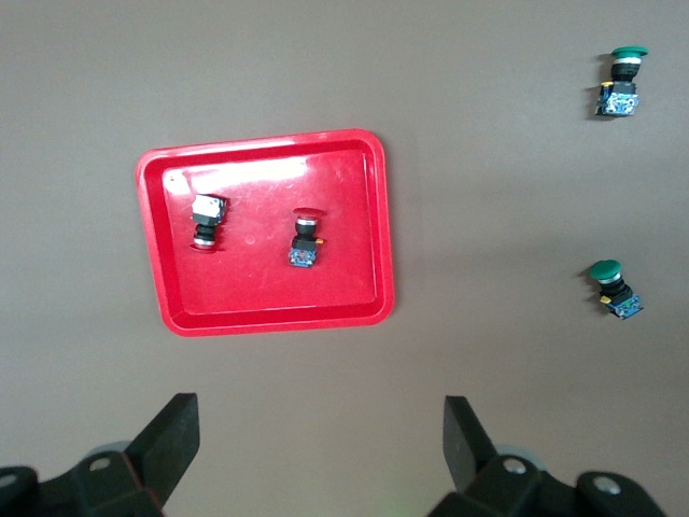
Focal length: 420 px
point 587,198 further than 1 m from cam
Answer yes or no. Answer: No
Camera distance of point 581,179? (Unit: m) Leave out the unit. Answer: 0.560
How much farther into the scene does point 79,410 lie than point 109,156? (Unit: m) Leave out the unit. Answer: 0.088
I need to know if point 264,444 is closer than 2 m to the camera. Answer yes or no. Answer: Yes
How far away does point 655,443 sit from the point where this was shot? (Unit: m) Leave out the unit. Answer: 0.637
